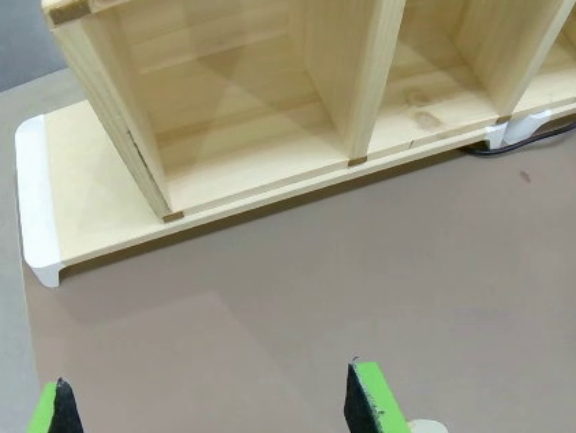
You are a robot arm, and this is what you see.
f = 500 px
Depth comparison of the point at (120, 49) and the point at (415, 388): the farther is the point at (415, 388).
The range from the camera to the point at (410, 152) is fifty-one centimetres.
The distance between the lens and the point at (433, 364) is forty-eight centimetres.
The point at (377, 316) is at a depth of fifty centimetres.
